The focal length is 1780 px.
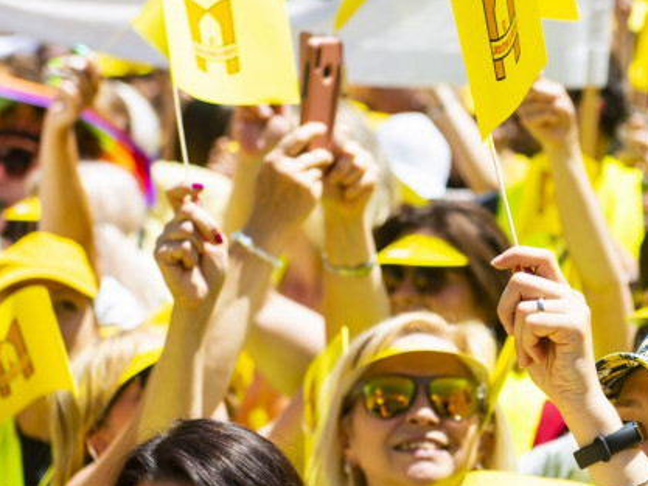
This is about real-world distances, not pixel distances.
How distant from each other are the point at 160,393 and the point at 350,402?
53 centimetres

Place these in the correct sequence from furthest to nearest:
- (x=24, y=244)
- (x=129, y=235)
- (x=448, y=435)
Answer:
(x=129, y=235), (x=24, y=244), (x=448, y=435)

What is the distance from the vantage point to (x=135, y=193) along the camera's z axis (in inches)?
224

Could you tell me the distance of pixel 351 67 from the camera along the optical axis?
502 cm

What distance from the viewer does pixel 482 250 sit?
4.47m

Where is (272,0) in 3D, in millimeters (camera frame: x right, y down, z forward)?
(-105, -502, 3728)

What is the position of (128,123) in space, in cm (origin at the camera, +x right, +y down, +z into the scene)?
(-75, -46, 696)

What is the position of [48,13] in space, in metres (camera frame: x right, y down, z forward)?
(-0.79, -0.67, 5.26)

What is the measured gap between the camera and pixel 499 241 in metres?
4.55

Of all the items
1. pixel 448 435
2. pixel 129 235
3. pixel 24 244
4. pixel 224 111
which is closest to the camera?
pixel 448 435

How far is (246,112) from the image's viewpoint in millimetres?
4483

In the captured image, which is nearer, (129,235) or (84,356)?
(84,356)

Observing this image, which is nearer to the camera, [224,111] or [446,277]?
[446,277]

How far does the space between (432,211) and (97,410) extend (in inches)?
43.3

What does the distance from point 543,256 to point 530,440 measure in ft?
6.62

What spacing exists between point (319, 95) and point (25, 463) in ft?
3.68

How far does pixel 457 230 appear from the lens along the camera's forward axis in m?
4.49

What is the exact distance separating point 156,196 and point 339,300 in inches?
112

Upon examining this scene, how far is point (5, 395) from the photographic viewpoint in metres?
3.74

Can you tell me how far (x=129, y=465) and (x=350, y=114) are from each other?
2.79 metres

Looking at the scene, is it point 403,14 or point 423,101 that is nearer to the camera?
point 403,14

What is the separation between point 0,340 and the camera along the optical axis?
149 inches

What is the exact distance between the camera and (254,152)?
14.6 ft
